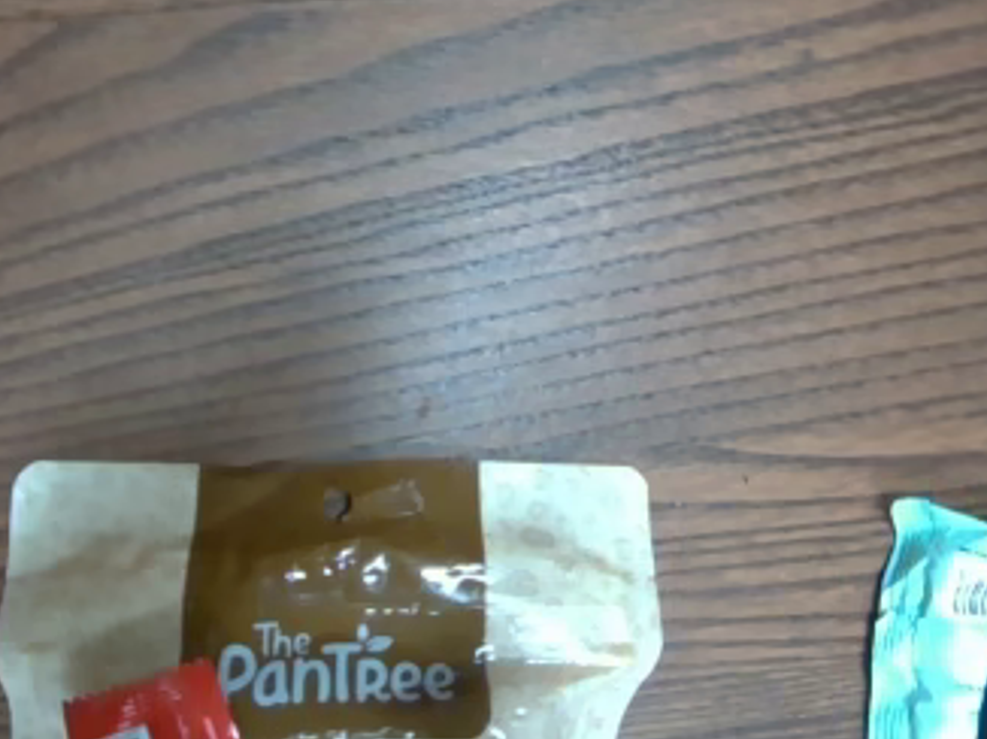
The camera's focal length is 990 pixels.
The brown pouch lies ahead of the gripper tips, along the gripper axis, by ten centimetres.
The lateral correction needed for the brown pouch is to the left.
